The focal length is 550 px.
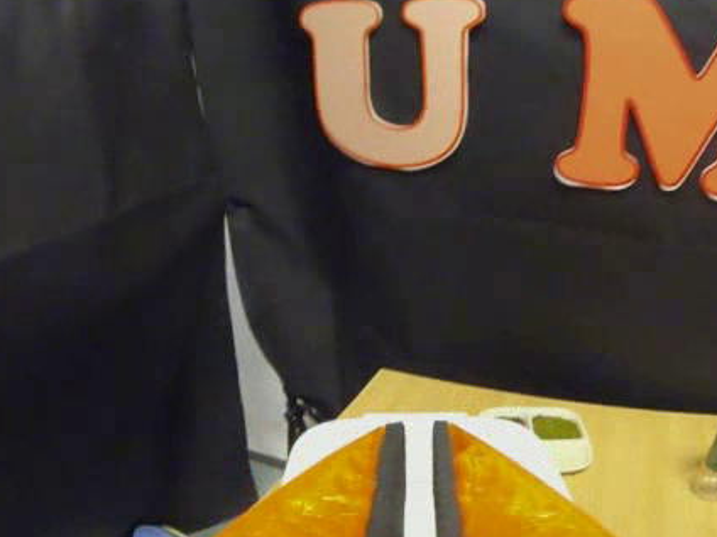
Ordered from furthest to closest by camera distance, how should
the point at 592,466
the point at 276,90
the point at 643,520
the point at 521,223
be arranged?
the point at 276,90, the point at 521,223, the point at 592,466, the point at 643,520

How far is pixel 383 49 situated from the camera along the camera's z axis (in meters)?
0.80

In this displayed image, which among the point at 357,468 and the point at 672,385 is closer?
the point at 357,468

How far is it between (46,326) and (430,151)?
2.169 feet

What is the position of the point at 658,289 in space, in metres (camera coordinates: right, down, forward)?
(0.433, 0.045, 0.699)

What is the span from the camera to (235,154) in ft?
3.42

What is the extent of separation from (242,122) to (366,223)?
0.34 metres

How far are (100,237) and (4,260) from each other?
0.19 metres

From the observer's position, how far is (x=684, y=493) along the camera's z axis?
0.55 meters

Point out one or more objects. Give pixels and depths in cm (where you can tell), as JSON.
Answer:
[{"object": "white rice cooker", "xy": [322, 446]}, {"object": "wooden table", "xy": [653, 473], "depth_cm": 59.8}]

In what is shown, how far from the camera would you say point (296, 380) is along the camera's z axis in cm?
124.5

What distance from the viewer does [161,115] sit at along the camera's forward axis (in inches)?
34.87

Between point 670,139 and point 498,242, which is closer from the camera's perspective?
point 670,139

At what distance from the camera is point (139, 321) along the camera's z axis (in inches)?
35.56

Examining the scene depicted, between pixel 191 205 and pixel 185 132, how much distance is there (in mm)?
156

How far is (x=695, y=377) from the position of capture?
0.71m

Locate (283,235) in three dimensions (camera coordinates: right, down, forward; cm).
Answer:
(-15.9, -7.7, 112.6)

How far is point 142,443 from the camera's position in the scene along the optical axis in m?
0.99
